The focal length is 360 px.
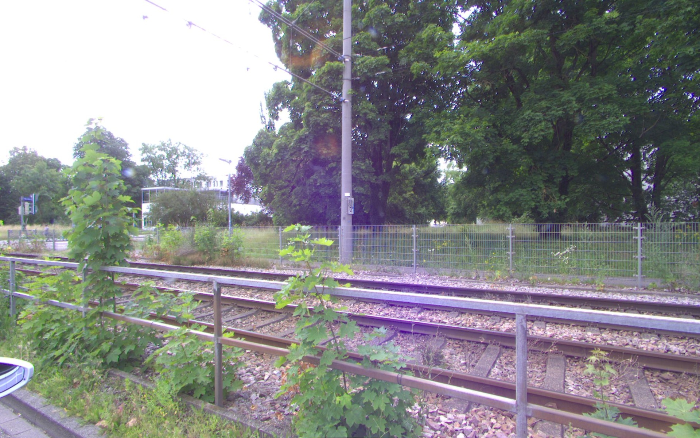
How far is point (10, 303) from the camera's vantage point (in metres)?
4.67

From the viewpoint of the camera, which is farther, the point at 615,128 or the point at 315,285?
the point at 615,128

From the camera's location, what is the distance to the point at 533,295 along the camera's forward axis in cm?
687

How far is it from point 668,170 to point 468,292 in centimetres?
2899

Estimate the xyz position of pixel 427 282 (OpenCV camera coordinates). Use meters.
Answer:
(2.00, 1.41, 9.24)

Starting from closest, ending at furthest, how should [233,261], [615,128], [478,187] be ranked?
[615,128] → [233,261] → [478,187]

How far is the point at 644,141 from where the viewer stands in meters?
12.8

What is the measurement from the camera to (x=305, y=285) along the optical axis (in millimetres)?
9248

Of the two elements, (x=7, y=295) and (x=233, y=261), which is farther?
(x=233, y=261)

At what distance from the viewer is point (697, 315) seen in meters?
5.67

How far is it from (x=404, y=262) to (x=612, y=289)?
640 centimetres

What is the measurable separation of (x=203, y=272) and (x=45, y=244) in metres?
16.9

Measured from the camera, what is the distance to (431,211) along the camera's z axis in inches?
1806

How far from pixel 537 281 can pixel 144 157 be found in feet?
255

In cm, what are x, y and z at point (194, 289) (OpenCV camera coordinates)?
(-376, 148, 861)

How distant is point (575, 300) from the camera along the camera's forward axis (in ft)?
21.4

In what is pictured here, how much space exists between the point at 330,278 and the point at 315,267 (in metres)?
2.27

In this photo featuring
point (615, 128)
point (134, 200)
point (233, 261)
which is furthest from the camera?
point (233, 261)

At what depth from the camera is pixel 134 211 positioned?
11.9 feet

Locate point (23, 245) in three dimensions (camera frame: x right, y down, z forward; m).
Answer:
(-21.04, 1.19, 23.00)

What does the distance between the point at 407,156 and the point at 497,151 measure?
3781 millimetres

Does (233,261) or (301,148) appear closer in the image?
(233,261)

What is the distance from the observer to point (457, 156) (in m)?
12.0
